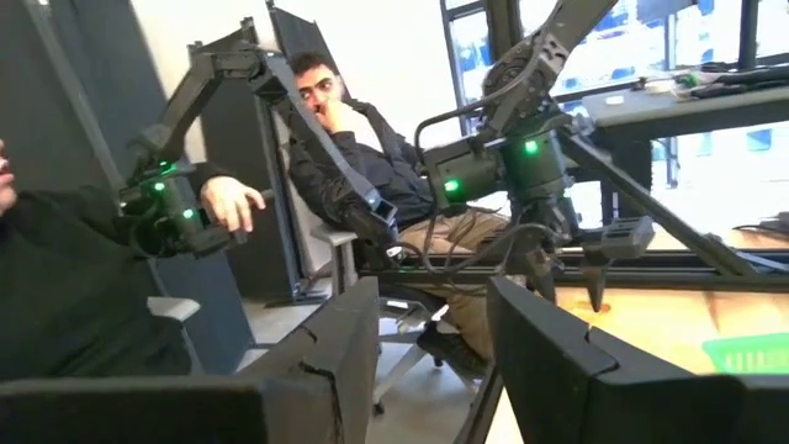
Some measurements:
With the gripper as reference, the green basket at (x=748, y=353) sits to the right.
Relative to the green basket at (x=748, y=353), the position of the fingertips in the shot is higher.
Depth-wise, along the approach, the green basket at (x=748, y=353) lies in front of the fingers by 14cm.
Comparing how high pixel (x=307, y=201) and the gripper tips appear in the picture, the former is higher.
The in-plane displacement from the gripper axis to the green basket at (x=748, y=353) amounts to 25cm right and 14cm down.
